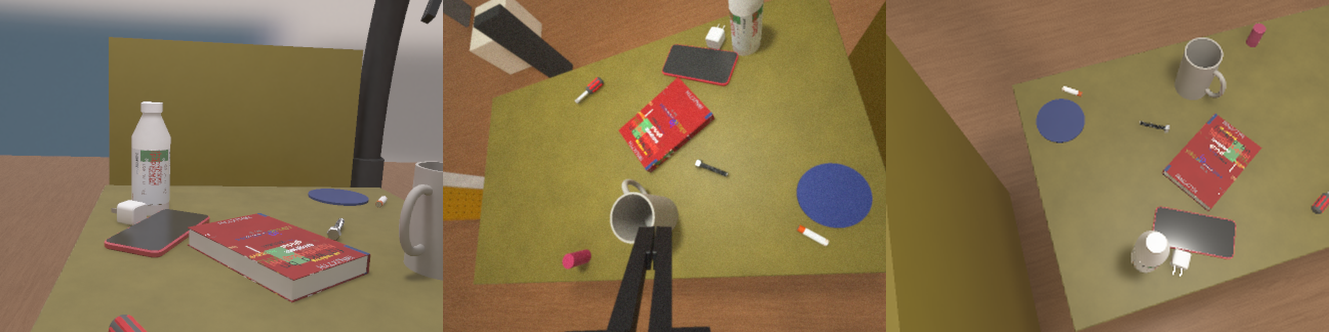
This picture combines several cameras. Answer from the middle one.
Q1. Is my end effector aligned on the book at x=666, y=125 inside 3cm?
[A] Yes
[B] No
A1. B

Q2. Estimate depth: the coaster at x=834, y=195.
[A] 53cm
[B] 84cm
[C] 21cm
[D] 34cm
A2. D

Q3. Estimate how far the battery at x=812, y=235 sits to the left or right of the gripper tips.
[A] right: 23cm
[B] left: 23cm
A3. A

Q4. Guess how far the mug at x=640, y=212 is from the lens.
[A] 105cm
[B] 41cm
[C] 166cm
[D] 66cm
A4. B

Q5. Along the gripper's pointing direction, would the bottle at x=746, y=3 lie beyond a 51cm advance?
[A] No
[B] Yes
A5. A

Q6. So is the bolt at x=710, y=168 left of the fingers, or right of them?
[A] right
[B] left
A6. A

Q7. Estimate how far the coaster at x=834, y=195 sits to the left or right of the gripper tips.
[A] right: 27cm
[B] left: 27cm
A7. A

